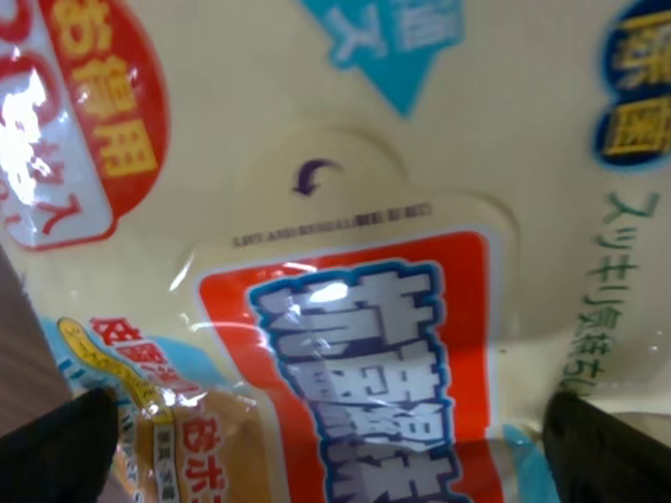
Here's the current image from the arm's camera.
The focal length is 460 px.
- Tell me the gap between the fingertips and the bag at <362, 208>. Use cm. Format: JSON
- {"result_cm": 4.9}
